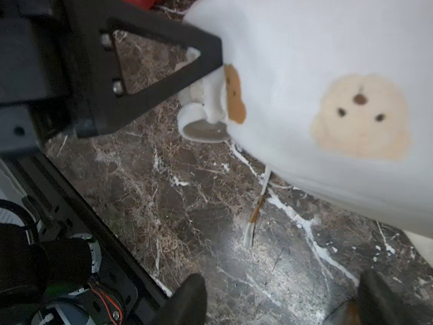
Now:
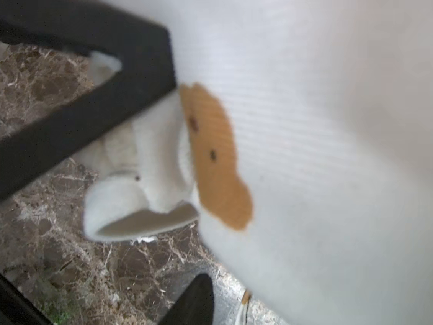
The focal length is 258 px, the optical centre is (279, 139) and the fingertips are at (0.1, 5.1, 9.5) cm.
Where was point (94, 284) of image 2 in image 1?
[144, 211]
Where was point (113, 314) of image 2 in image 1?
[155, 233]
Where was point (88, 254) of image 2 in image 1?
[141, 189]
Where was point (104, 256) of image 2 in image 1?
[152, 192]
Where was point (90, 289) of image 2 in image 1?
[140, 214]
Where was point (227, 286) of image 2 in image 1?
[236, 223]
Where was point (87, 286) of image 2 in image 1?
[139, 212]
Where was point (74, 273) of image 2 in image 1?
[131, 201]
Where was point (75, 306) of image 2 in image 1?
[130, 225]
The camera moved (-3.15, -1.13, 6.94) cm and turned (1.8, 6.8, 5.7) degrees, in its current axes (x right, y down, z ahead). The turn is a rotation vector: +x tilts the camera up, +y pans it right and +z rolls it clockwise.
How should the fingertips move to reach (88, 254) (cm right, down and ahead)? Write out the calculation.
Match in image 1: (141, 189)
Lens distortion: small, but non-square pixels can throw off triangulation
Depth by eye ≈ 25.6 cm
Right of the camera ≈ -19.1 cm
Down from the camera ≈ 10.6 cm
From the fingertips = (right, down, depth) - fingertips = (-19.1, 10.6, 25.6) - (0.1, 5.1, 9.5) = (-19.2, 5.5, 16.1) cm
Between the fingers? no
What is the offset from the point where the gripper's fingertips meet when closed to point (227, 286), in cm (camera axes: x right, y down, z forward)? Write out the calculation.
Match in image 1: (236, 223)
Lens distortion: small
Corrected for the turn = (236, 223) rotated by (-1.8, -6.8, -5.7) degrees = (213, 240)
Disparity in y = 240 - 286 = -46 px
Pixels from centre = 240 - 139 = 101 px
Depth = (focal length × move down - pixels from centre × move ahead) / disparity = (258 × (-1.13) - 101 × 6.94) / (-46) = (-291.54 - 700.94) / (-46) = -992.48 / (-46) = 21.6 cm
Right of the camera ≈ -4.4 cm
Down from the camera ≈ 11.5 cm
From the fingertips = (right, down, depth) - fingertips = (-4.4, 11.5, 21.6) - (0.1, 5.1, 9.5) = (-4.5, 6.4, 12.1) cm
Between the fingers? no
